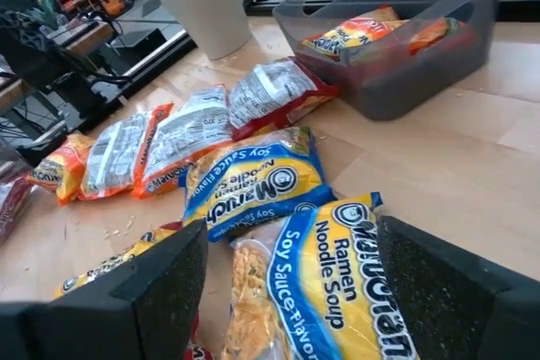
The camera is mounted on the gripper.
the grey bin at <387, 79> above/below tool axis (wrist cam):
Up 1.5 inches.
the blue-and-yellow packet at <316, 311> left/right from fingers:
Right 0.6 inches.
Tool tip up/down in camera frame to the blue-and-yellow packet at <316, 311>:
Down.
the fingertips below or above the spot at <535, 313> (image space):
Above.
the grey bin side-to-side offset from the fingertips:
Right 3.5 inches.
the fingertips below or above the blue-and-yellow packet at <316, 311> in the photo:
Above.
